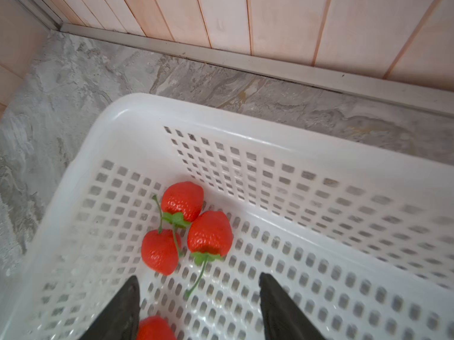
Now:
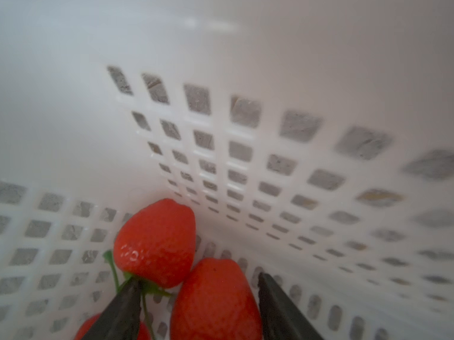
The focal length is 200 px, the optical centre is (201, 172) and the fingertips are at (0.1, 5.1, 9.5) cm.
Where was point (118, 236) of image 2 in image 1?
[162, 196]
